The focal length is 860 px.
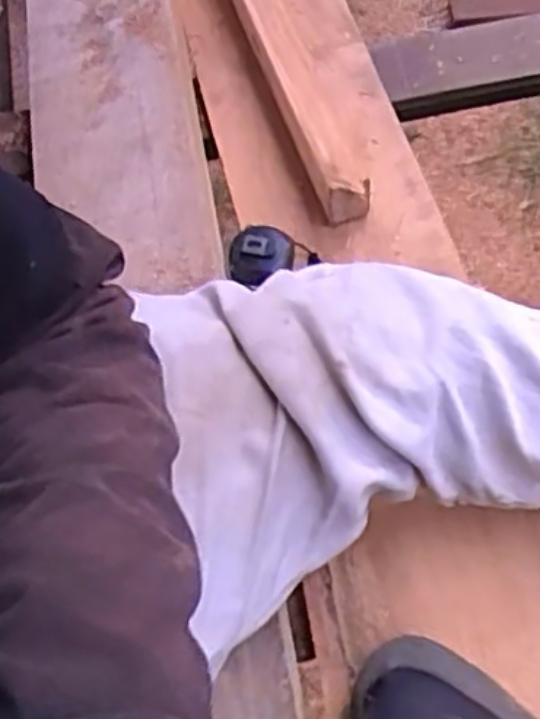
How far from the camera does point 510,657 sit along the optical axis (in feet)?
2.125

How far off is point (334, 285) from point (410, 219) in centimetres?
30.9

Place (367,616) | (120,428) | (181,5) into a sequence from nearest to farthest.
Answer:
(120,428) < (367,616) < (181,5)

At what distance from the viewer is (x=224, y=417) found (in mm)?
509

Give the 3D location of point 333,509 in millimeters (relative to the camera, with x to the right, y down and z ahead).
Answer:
(38, 86, 522)

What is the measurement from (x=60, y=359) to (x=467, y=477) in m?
0.338

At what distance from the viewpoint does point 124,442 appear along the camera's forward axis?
32.1 cm

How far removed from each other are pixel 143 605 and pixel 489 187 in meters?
1.701

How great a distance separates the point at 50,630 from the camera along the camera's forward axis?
25.5 centimetres

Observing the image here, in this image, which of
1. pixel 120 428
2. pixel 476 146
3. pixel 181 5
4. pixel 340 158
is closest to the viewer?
pixel 120 428

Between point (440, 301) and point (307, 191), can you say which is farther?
point (307, 191)

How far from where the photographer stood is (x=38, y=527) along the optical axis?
28.7 centimetres

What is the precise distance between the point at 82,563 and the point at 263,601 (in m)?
0.278

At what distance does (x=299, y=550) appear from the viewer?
0.535m

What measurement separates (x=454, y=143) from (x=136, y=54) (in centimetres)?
116.4

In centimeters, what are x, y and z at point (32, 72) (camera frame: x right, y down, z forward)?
(-24.1, -29.3, 87.0)

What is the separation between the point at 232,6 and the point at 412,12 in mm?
1362

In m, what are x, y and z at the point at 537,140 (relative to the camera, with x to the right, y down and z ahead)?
(0.624, -0.507, 1.910)

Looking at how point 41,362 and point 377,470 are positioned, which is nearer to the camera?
point 41,362

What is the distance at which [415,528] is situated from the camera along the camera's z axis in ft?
2.248

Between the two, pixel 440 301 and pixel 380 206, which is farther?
pixel 380 206

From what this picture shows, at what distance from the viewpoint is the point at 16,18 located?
115.7cm

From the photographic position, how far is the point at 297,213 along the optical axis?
846mm
